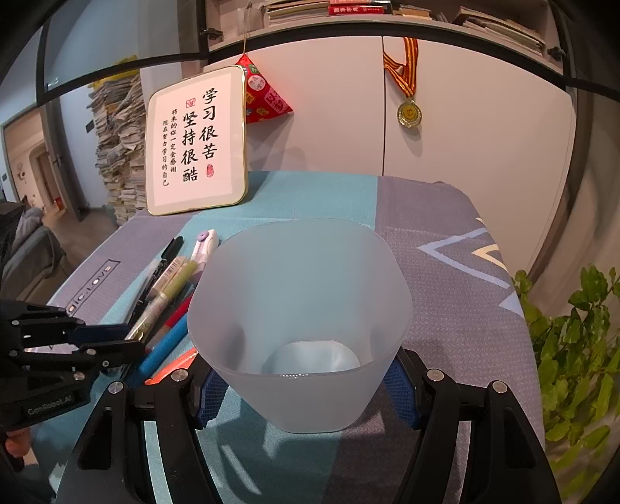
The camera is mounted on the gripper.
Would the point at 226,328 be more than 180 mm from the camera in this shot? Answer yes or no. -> No
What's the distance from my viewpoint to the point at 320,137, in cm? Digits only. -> 54.7
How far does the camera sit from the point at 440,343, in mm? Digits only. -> 147
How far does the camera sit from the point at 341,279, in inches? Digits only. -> 4.5
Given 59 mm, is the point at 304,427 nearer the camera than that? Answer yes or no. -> No
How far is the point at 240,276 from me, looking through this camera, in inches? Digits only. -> 4.1
